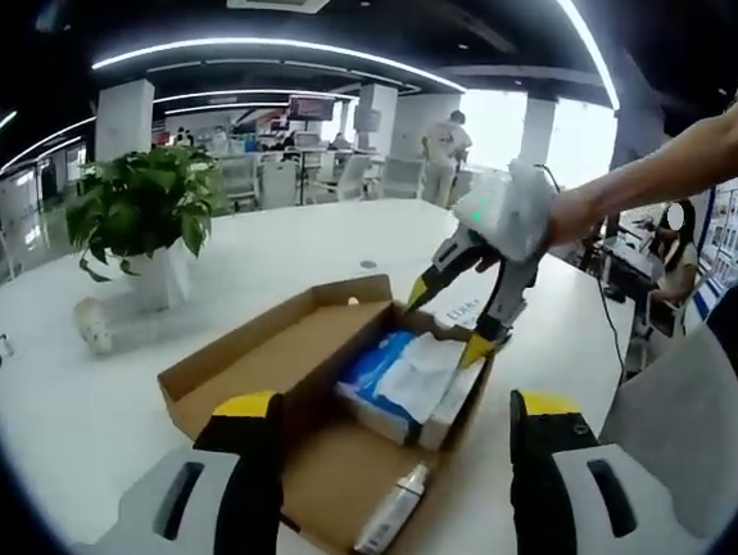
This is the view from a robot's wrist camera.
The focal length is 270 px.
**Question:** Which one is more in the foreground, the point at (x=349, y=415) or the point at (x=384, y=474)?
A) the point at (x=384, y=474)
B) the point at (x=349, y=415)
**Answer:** A)

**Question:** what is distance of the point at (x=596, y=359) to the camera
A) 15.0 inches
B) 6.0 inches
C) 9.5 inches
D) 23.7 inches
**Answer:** A)

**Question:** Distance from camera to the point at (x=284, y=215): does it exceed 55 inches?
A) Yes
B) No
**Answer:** B)

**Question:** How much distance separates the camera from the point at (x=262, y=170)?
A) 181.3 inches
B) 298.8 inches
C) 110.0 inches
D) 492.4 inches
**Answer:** C)

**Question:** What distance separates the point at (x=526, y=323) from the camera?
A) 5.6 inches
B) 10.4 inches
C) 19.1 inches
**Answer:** C)

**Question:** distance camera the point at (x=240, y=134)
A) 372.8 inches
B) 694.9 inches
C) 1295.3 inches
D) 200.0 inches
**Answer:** D)

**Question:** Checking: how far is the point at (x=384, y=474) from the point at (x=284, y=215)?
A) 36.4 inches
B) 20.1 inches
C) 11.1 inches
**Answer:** A)

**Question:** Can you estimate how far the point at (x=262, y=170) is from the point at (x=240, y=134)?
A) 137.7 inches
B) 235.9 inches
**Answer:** A)

